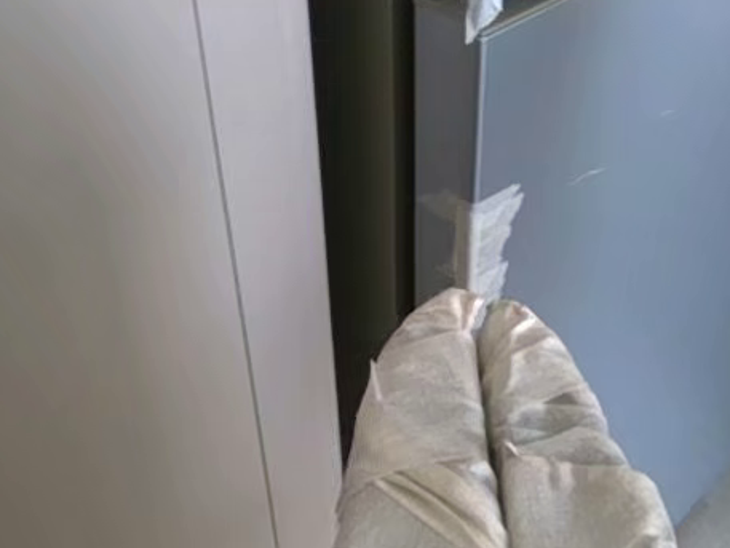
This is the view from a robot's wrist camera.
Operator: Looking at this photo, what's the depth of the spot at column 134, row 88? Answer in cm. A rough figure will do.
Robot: ~49 centimeters
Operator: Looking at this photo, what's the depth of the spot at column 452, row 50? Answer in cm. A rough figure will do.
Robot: ~54 centimeters
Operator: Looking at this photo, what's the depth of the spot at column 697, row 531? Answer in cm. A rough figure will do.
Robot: ~122 centimeters
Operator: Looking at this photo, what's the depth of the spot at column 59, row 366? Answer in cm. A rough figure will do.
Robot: ~53 centimeters
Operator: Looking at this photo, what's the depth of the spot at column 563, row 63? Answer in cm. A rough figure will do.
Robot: ~58 centimeters
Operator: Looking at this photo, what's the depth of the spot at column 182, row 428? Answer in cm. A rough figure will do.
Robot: ~62 centimeters
